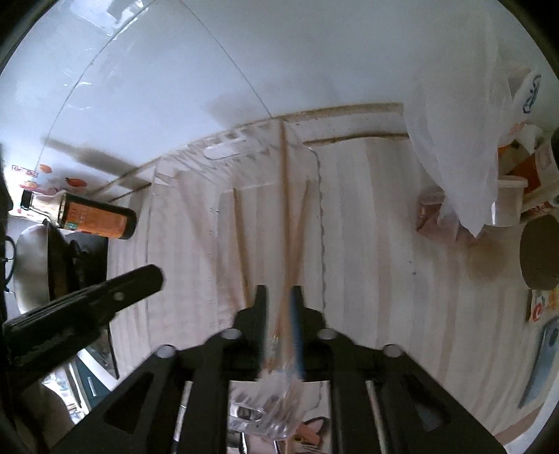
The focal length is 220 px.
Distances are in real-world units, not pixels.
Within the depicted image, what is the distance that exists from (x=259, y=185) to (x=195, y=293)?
0.166 metres

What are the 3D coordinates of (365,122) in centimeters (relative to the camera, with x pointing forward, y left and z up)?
(19.6, -9.4, 12.5)

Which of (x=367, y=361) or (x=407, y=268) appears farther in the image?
(x=407, y=268)

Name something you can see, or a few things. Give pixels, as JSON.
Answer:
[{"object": "clear tray", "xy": [227, 148]}]

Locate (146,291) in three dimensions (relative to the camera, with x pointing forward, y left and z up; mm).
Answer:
(111, 81, -33)

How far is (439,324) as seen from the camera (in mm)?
168

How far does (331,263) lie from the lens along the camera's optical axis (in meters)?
0.219

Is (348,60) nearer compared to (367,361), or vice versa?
(367,361)

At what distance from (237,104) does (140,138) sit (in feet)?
0.471

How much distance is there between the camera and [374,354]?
64 millimetres

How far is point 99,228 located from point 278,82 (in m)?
0.336

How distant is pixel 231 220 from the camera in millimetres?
261

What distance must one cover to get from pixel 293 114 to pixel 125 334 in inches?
19.04

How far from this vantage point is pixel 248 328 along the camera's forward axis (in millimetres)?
81

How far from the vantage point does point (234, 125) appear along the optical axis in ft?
0.716

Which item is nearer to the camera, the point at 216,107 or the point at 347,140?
the point at 216,107

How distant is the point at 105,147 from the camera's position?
0.215 m

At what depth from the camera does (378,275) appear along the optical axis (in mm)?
201
